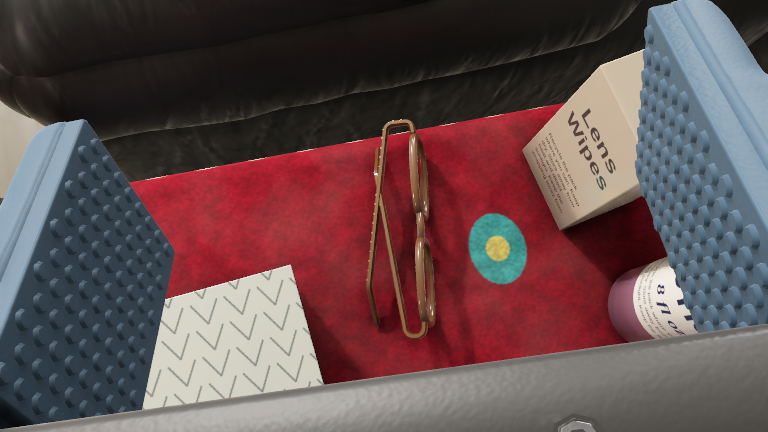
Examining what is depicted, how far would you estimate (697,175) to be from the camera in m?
0.100

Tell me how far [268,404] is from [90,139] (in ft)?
0.244

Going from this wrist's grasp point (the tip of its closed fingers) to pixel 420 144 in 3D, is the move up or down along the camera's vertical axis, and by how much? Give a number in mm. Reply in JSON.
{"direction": "up", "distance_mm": 33}

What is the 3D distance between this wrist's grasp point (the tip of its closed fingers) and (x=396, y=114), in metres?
0.633

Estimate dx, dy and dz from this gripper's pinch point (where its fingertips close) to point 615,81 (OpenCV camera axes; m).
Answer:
(0.115, -0.053, 0.215)

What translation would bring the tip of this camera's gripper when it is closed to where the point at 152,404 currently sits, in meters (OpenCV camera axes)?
(-0.109, 0.103, 0.206)

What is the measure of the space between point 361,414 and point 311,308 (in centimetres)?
37.6

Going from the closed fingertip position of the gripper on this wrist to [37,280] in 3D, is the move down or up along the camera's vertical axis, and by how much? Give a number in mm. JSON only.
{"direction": "down", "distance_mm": 22}

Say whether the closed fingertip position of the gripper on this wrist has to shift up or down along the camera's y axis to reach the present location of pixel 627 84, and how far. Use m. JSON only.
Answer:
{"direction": "up", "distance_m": 0.051}

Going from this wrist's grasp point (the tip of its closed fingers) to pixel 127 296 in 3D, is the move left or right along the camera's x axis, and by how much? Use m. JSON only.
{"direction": "left", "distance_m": 0.045}

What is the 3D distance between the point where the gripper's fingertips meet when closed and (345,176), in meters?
0.330

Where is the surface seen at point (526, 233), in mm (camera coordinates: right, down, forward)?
(93, 11, 463)

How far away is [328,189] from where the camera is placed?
457mm

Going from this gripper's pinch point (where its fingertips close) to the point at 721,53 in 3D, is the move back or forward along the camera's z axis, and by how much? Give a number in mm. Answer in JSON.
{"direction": "back", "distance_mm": 32}

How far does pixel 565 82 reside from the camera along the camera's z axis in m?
0.780

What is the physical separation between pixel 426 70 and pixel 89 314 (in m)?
0.529

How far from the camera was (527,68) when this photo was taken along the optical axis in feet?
2.340

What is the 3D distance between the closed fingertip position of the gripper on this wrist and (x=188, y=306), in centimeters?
24.5

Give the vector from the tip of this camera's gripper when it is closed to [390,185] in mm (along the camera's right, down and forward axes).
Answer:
(6, -7, 330)

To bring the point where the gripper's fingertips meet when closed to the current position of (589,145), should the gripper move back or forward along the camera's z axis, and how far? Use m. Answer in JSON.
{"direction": "forward", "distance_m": 0.255}
